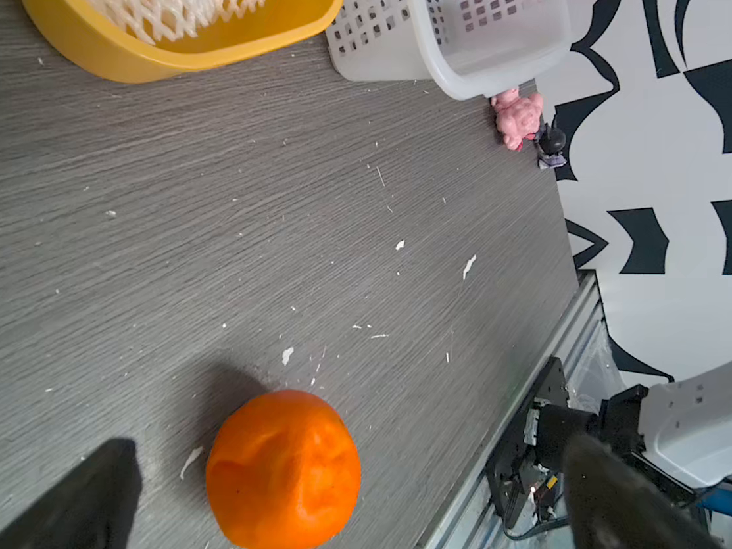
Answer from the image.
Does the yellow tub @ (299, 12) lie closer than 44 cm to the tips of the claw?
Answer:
Yep.
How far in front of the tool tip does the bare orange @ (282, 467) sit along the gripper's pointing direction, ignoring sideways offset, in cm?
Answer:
7.0 cm.
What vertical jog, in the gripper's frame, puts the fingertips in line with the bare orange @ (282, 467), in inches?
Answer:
4.0 in down.
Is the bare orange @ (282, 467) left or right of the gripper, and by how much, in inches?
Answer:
1.0 in left.
